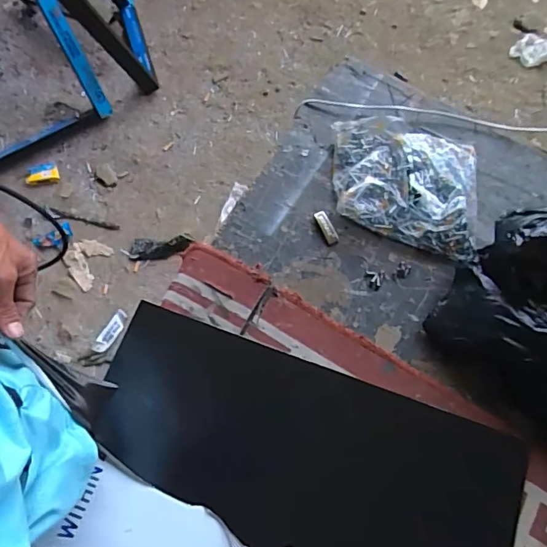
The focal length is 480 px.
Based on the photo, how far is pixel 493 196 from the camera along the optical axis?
0.618 m

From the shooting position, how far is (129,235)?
1.376m

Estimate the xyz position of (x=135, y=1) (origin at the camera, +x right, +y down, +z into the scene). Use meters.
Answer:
(-0.489, -0.964, 1.690)

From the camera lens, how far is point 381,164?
0.598 metres

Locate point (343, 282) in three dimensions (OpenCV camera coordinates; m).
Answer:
(0.084, 0.011, 0.574)

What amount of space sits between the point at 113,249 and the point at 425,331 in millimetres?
1036

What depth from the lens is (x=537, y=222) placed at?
486 mm

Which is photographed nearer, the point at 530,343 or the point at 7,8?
the point at 530,343

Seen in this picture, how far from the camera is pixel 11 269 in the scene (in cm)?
41.5

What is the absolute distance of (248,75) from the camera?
158.9cm

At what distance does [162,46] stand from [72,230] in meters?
0.761

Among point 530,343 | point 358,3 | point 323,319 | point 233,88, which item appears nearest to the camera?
point 530,343

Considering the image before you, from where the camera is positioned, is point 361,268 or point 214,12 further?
point 214,12

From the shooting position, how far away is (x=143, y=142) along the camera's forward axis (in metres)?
1.503

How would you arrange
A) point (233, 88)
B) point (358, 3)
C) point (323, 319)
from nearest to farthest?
point (323, 319), point (233, 88), point (358, 3)

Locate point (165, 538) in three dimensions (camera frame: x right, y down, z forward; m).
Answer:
(-0.106, 0.259, 0.467)

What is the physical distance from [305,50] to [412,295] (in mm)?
1371

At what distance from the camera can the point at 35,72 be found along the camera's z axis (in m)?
1.560

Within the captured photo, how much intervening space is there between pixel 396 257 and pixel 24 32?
5.402 ft

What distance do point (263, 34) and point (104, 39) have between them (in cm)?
54.2

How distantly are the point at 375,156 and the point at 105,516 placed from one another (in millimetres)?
504

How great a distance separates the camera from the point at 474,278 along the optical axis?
526mm

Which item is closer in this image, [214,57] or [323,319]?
[323,319]
